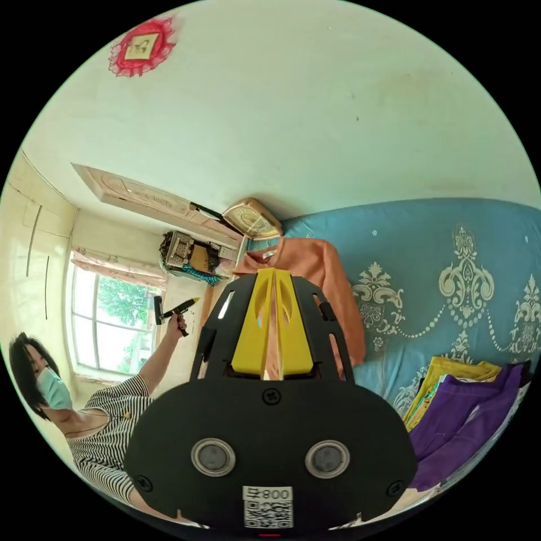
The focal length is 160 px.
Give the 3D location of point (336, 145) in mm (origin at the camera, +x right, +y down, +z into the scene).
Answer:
(220, -452, 419)

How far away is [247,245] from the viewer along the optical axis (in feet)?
4.500

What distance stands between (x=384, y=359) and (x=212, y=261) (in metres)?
2.688

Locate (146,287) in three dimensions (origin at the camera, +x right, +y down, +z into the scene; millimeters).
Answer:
(-2618, 252, 2650)

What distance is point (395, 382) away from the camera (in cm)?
41.0

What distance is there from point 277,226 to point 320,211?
0.984 feet

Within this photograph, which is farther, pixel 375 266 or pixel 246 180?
pixel 246 180

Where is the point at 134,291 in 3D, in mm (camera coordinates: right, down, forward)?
(-2863, 345, 2517)

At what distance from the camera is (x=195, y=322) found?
324.7 centimetres

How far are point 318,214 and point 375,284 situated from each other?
1.772 feet

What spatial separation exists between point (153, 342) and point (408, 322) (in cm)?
418.7

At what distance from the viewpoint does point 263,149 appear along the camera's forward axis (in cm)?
52.0

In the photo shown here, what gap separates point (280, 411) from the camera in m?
0.041

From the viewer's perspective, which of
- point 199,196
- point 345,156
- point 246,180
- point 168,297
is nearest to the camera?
point 345,156

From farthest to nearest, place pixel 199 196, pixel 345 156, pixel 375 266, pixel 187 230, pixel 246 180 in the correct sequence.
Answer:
pixel 187 230
pixel 199 196
pixel 246 180
pixel 375 266
pixel 345 156

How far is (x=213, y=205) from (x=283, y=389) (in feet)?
4.354

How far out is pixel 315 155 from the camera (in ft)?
1.634

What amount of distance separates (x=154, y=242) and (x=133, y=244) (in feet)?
1.419

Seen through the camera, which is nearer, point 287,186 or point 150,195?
point 287,186

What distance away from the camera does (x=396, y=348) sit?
18.02 inches

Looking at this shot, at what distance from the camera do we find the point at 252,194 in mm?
888

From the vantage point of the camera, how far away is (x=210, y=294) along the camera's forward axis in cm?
334.5

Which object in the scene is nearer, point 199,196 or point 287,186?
point 287,186
